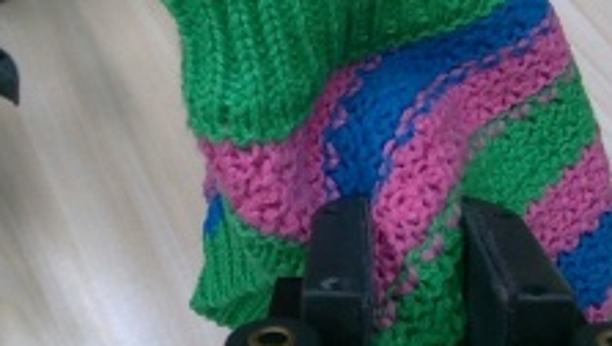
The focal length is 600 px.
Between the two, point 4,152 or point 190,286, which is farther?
point 4,152

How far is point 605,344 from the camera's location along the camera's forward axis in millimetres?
63

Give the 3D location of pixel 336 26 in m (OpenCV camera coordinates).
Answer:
(0.005, -0.023, 0.096)

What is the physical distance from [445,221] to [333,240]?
0.78 inches

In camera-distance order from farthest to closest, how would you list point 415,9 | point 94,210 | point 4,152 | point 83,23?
point 83,23, point 4,152, point 94,210, point 415,9

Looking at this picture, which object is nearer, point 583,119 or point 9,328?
point 583,119

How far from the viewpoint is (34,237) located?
281 mm

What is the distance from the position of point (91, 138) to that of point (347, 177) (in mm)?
226

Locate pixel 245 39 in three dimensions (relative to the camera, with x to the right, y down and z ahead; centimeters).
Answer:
(-0.9, -2.0, 9.2)

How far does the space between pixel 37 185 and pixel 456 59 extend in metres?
0.239

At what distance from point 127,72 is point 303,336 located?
10.62 inches

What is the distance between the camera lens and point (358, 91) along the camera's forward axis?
0.106m

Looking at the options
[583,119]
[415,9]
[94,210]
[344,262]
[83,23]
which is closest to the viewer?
[344,262]

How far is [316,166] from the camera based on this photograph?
10.5cm

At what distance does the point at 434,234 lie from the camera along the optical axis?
9.1 cm

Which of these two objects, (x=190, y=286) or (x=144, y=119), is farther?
(x=144, y=119)

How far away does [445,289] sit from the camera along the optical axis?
0.290 ft

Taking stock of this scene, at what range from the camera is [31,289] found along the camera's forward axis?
270 millimetres

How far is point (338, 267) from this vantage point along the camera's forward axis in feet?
0.251

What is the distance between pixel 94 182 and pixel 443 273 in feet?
0.762

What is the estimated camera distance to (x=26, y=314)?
26.5 centimetres

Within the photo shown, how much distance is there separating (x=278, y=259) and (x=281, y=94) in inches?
1.12

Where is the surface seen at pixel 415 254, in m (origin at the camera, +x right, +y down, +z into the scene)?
(0.017, 0.012, 0.090)
